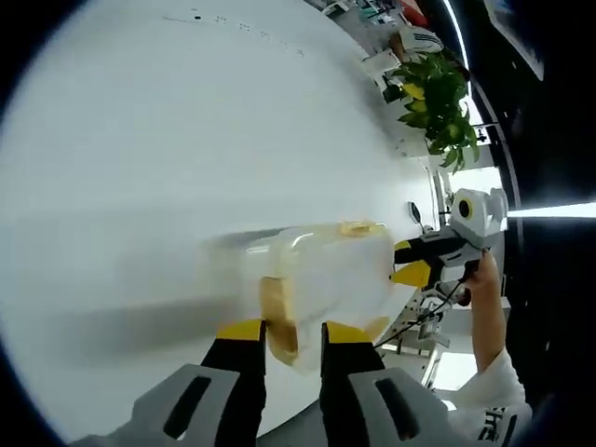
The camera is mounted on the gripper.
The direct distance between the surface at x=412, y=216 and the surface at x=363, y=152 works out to three hundred sixty millimetres.
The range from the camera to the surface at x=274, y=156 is two hundred four millimetres.
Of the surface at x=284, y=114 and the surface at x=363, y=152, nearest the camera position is the surface at x=284, y=114.
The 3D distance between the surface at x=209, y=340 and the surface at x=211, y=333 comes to seven millimetres.
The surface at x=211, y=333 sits one hundred forty-one millimetres from the camera.
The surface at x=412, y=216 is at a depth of five hundred eighty-five millimetres.
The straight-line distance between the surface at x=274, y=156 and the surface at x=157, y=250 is one hundred forty-nine millimetres.
